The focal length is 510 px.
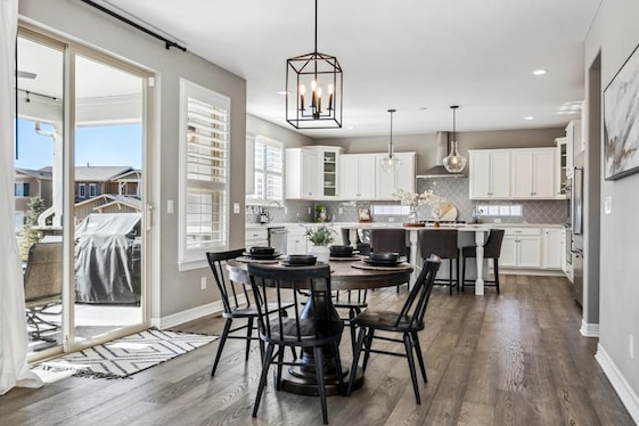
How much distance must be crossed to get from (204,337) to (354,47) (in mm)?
3029

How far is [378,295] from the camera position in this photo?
6771 mm

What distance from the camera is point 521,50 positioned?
4.93m

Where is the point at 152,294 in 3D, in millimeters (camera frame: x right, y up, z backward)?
(-1537, -749, -4701)

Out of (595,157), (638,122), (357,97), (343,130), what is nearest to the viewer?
(638,122)

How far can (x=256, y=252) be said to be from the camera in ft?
11.2

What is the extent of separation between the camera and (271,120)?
28.6 ft

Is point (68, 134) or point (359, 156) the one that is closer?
point (68, 134)

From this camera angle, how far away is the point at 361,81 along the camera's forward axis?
6.16 meters

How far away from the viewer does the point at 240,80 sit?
599cm

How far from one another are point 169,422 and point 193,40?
3.46 m

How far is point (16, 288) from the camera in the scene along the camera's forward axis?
3136mm

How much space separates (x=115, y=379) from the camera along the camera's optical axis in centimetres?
327

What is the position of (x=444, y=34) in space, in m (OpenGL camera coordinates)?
(1.12, 1.59, -4.50)

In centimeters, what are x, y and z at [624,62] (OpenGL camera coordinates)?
(183, 90, -299)

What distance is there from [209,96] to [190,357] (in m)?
2.77

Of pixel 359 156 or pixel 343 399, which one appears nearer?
pixel 343 399

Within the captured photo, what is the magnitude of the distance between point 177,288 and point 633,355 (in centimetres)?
379

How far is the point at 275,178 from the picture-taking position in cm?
900

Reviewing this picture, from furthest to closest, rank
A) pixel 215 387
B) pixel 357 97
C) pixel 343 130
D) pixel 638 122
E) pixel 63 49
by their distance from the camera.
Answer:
pixel 343 130, pixel 357 97, pixel 63 49, pixel 215 387, pixel 638 122

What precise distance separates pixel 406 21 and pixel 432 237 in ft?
10.4

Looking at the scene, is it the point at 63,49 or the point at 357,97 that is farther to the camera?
the point at 357,97

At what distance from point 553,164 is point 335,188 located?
4032 mm
